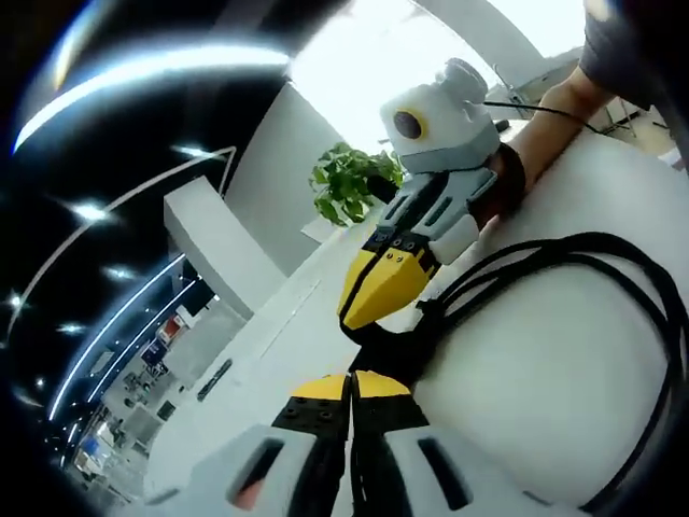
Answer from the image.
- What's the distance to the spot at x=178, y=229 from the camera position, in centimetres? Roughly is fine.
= 235
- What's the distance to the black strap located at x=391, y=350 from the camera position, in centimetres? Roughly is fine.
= 13
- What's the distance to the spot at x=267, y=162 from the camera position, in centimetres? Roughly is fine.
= 289
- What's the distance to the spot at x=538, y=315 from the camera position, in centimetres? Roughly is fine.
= 9
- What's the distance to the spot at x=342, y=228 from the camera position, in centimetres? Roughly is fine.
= 121
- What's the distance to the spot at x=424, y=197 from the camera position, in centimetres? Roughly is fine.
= 15
